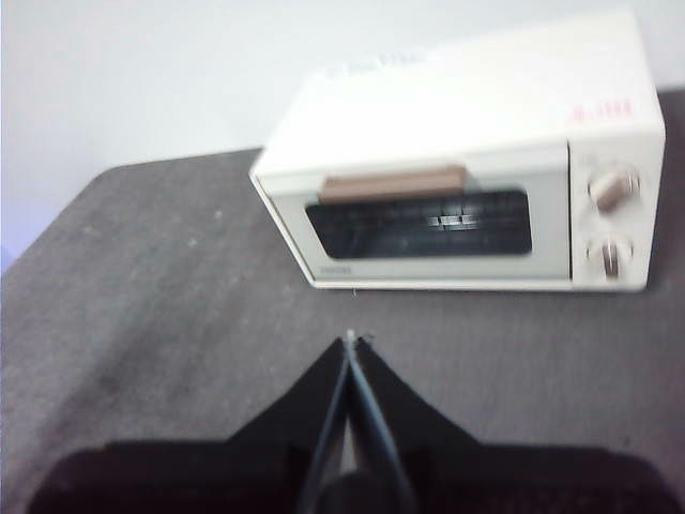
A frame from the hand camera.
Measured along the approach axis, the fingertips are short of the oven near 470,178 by 12.0 inches.
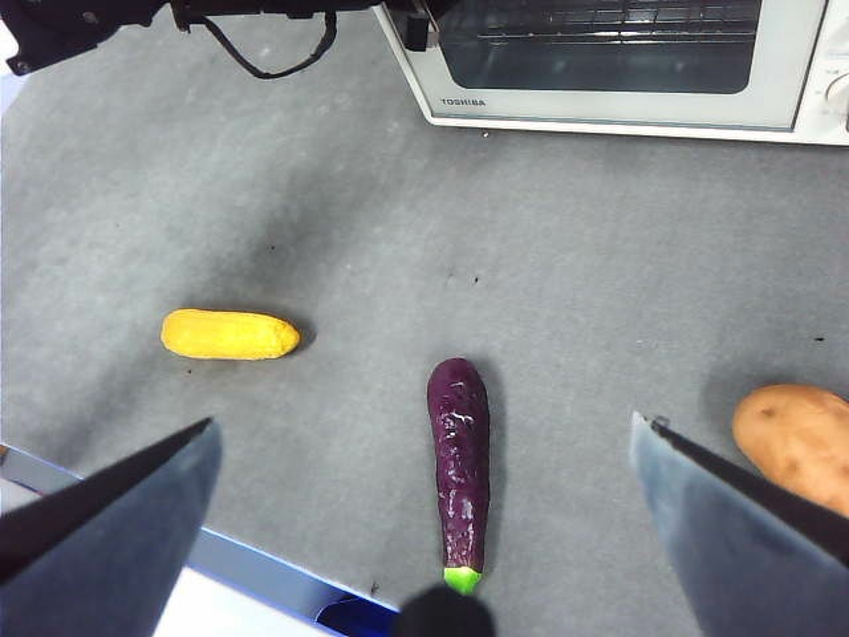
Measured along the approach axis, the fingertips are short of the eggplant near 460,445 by 9.3 inches.
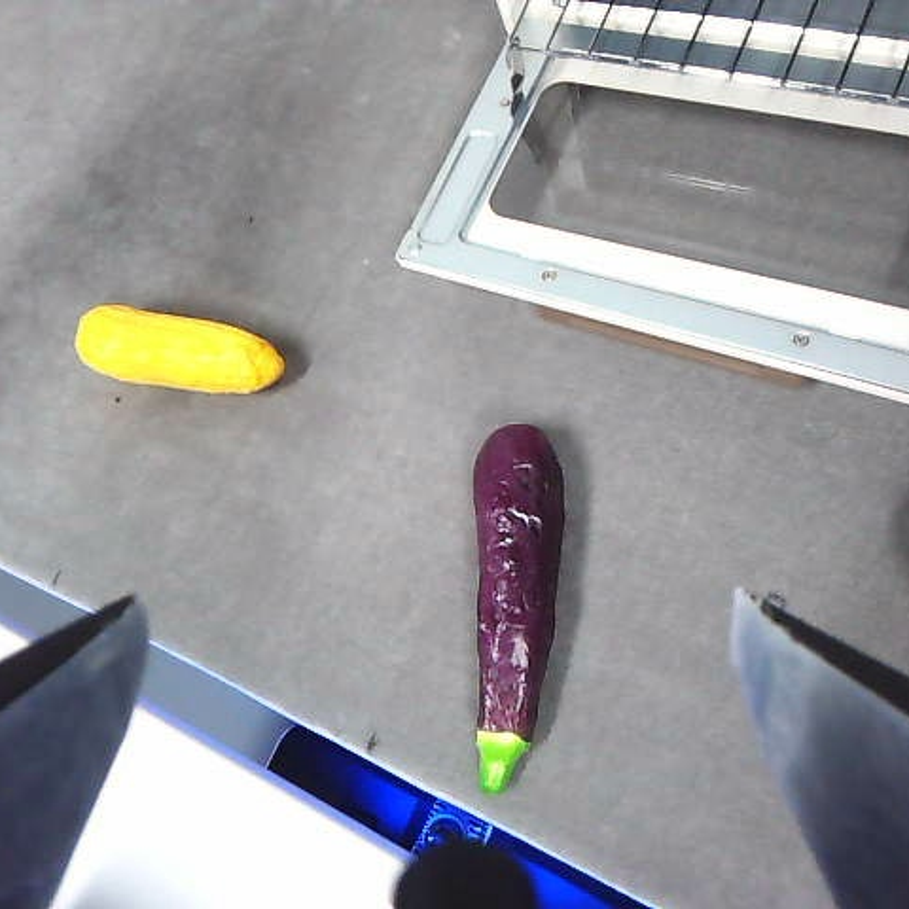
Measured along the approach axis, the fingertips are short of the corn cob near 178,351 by 13.9 inches.
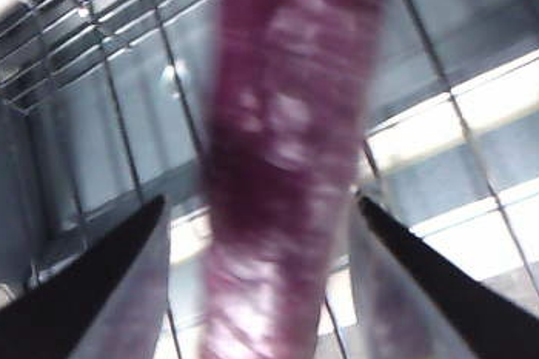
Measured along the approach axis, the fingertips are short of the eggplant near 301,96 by 0.3 inches.
